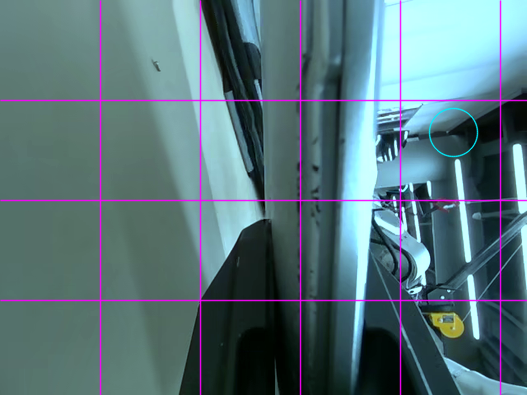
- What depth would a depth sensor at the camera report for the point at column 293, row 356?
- About 6.3 centimeters.
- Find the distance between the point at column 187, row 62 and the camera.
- About 24.6 centimeters.
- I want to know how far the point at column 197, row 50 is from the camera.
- About 27.6 centimeters.
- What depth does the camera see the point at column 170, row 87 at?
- About 20.1 centimeters.
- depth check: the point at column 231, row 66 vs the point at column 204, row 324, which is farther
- The point at column 231, row 66.
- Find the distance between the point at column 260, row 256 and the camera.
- About 7.2 centimeters.
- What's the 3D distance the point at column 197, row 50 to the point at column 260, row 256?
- About 25.4 centimeters.
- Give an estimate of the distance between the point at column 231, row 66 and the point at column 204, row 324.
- About 32.4 centimeters.
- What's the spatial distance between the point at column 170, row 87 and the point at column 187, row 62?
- About 5.6 centimeters.
